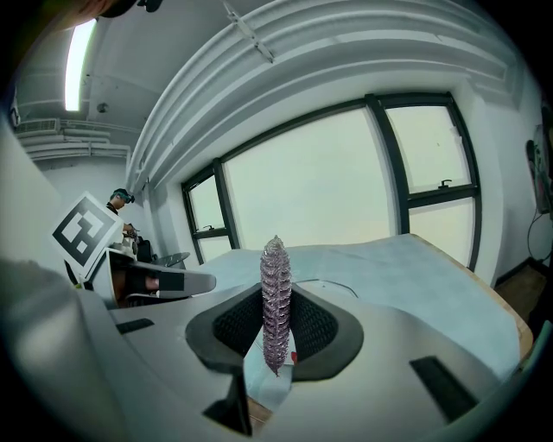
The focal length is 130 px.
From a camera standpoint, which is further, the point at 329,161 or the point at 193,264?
the point at 193,264

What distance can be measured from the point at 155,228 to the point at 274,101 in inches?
106.05

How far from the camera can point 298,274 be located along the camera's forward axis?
1.702 ft

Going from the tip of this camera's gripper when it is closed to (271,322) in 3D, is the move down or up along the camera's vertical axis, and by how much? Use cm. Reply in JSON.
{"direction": "down", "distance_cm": 2.7}

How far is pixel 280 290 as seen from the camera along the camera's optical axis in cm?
8.6

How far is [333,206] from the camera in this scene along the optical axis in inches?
41.34

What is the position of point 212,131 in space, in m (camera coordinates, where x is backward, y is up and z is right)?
(-1.086, 0.873, -0.630)

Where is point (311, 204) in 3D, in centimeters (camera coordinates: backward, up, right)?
(-113.3, 13.0, 32.5)

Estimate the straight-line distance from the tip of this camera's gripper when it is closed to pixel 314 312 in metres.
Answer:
0.051

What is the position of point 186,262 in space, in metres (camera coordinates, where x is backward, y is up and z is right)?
(-1.759, -0.697, -1.398)

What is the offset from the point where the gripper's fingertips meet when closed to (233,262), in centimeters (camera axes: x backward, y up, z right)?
(-70.8, -24.0, -26.7)

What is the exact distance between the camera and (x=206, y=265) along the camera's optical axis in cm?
84.2

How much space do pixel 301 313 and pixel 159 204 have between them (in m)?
2.794

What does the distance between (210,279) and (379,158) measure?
1.268 metres

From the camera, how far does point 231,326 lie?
0.200 feet

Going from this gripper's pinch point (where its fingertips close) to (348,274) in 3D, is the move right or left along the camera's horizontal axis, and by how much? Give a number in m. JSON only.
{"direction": "right", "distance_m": 0.277}

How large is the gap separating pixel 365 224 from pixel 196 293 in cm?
118.4

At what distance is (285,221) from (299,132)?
2.832ft

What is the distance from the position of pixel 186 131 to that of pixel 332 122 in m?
1.433

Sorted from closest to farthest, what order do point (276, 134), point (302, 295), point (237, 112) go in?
1. point (302, 295)
2. point (237, 112)
3. point (276, 134)

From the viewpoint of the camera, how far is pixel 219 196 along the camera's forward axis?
1.486m

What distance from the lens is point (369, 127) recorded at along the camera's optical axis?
0.801m

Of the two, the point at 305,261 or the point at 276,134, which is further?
the point at 276,134

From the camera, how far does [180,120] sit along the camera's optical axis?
843 millimetres

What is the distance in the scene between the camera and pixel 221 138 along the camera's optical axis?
3.506ft

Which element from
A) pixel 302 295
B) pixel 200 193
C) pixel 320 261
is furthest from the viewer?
pixel 200 193

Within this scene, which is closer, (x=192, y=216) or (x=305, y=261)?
(x=305, y=261)
